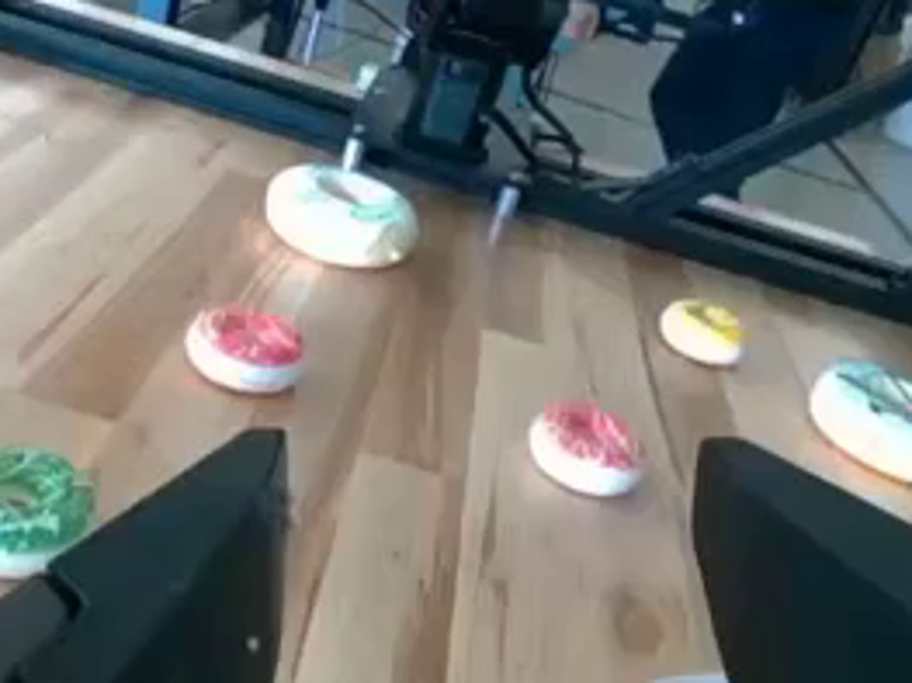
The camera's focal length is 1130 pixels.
1. If you scanned the image starting at its left edge, which would you reach last, the mini green donut at pixel (15,497) or the cream-white donut at pixel (341,216)?
the cream-white donut
2. If the mini green donut at pixel (15,497) should be pushed away from the cream-white donut at pixel (341,216), do the fingers go on its right or left side in the camera image?
right
3. Using a depth slice that isolates whichever of the mini green donut at pixel (15,497) and the cream-white donut at pixel (341,216) is nearer, would the slice contain the cream-white donut at pixel (341,216)?
no
4. A time-of-flight sensor at the camera times light round trips. Which gives the longer round trip: the cream-white donut at pixel (341,216) or the mini green donut at pixel (15,497)?
the cream-white donut
